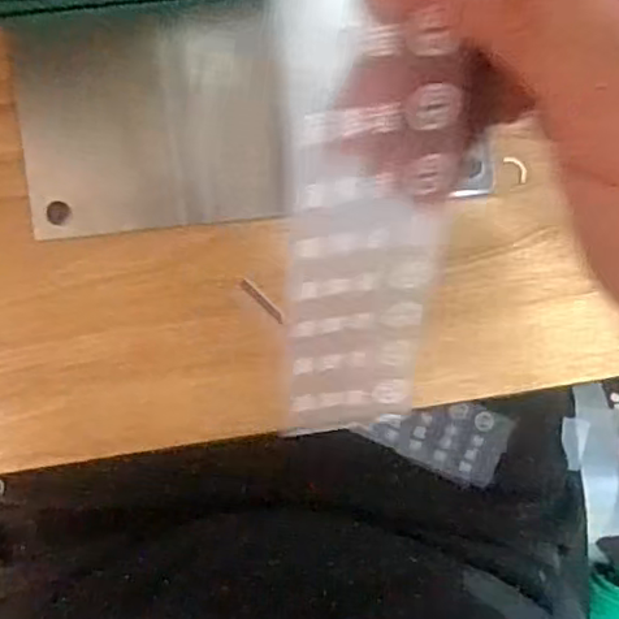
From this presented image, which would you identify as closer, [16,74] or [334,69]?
[334,69]

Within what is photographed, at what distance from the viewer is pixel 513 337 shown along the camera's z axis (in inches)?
10.18

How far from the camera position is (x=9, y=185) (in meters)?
0.229

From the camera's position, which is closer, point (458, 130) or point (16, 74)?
point (458, 130)

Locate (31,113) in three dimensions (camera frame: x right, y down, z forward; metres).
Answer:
(-0.084, -0.059, 0.230)

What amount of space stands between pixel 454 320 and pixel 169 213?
0.321 feet

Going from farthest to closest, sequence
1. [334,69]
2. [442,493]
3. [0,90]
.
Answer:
1. [442,493]
2. [0,90]
3. [334,69]

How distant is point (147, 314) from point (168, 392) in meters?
0.025

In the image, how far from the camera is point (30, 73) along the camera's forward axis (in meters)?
0.229

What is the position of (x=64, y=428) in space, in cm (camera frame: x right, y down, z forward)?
(-7.6, 3.7, 23.5)

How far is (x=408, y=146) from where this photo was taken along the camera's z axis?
17.8cm

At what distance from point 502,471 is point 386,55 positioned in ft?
1.086

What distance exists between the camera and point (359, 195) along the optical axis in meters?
0.183

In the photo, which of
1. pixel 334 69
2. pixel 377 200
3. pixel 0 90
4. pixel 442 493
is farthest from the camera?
pixel 442 493

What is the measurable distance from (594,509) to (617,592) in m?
0.108

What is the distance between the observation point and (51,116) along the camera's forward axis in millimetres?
231

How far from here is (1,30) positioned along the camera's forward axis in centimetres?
22.7

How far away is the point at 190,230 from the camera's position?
23.5cm

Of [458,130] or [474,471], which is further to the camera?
[474,471]

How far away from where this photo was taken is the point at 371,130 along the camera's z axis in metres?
0.173

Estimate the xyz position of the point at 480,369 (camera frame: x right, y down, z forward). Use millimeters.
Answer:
(56, 20, 257)

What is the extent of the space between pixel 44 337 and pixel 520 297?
0.500 feet

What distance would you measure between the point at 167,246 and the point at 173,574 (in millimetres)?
175
